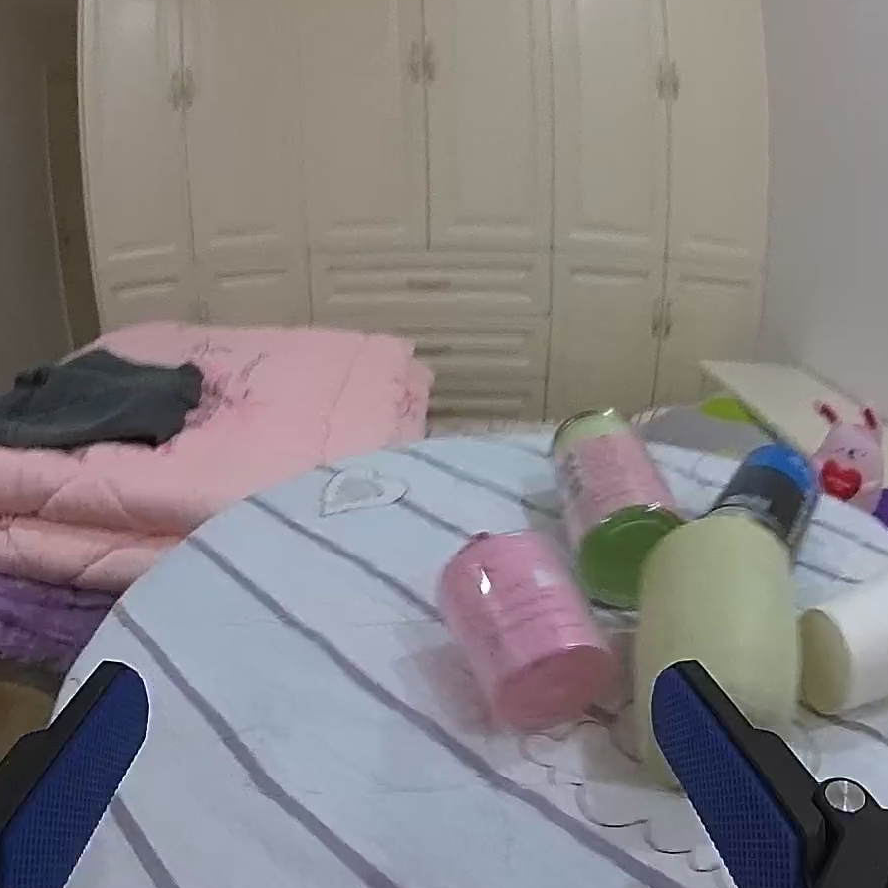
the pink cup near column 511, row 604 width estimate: 5 cm
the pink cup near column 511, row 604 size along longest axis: 9 cm
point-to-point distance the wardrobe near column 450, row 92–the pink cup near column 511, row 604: 187 cm
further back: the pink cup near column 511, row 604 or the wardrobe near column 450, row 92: The wardrobe
